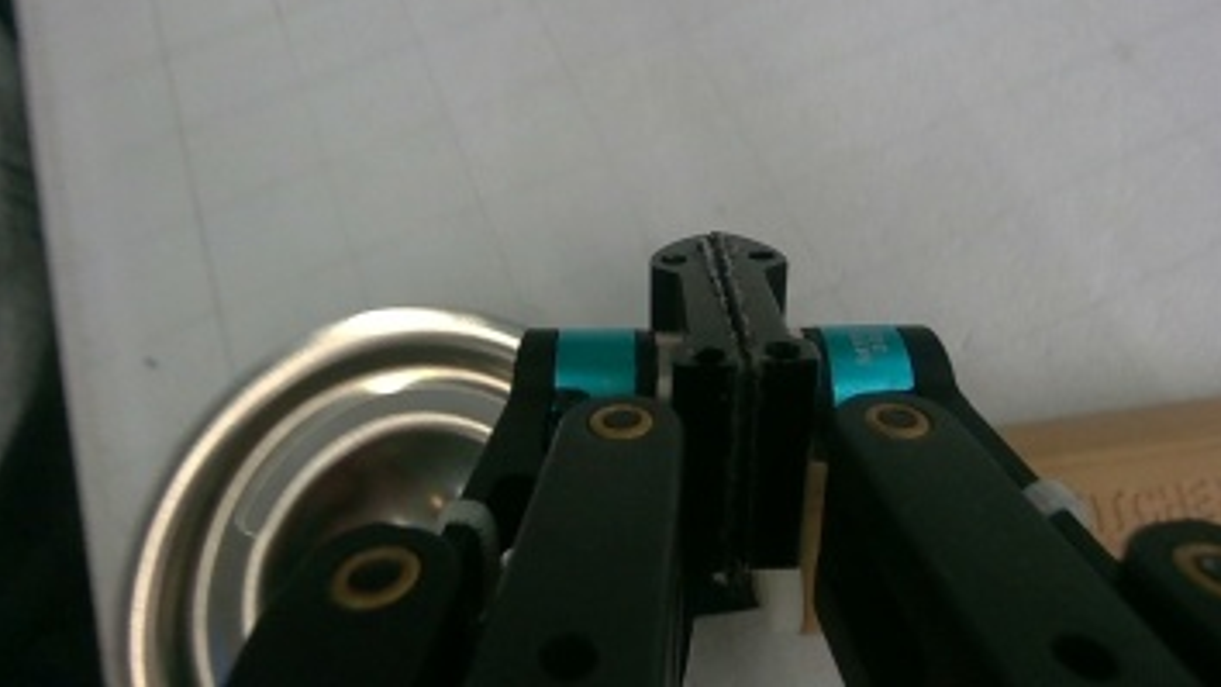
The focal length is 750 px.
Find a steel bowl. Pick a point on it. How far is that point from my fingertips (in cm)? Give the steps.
Where the fingertips would meet: at (692, 329), depth ≈ 11.2 cm
Steel bowl: at (336, 447), depth ≈ 9.6 cm
Forward = object depth - fingertip depth = 9.6 - 11.2 = -1.6 cm
Right of the fingertips ≈ -4.7 cm
Down from the fingertips ≈ 1.4 cm
Distance = √(forward² + right² + down²) = √((-1.6)² + (-4.7)² + 1.4²) = 5.2 cm
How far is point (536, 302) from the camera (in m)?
0.126
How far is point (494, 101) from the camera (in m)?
0.141
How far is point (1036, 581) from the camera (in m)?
0.050
